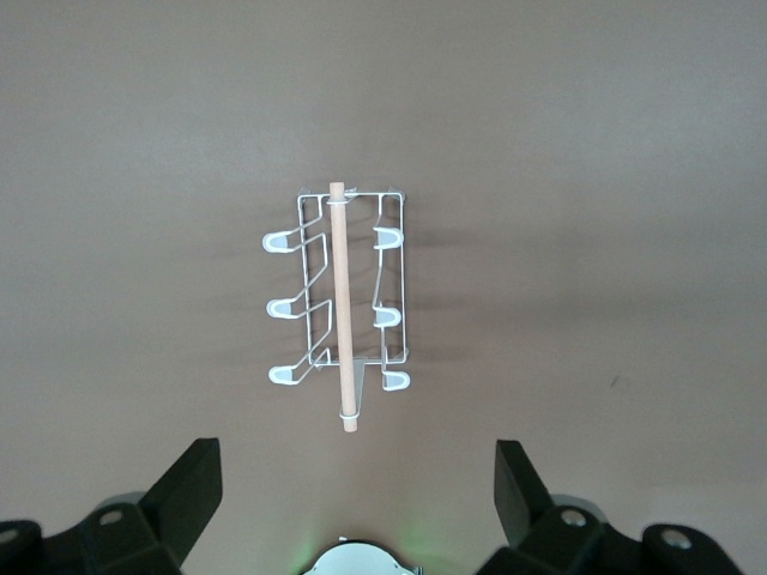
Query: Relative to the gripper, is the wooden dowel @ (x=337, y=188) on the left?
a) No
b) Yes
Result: b
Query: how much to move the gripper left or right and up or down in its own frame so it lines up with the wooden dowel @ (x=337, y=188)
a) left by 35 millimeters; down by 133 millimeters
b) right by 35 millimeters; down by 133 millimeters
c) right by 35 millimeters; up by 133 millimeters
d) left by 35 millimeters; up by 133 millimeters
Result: d
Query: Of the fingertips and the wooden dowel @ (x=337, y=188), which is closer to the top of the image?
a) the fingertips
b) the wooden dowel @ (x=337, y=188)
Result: b
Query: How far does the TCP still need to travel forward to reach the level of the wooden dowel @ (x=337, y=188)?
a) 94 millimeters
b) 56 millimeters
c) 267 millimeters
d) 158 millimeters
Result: c
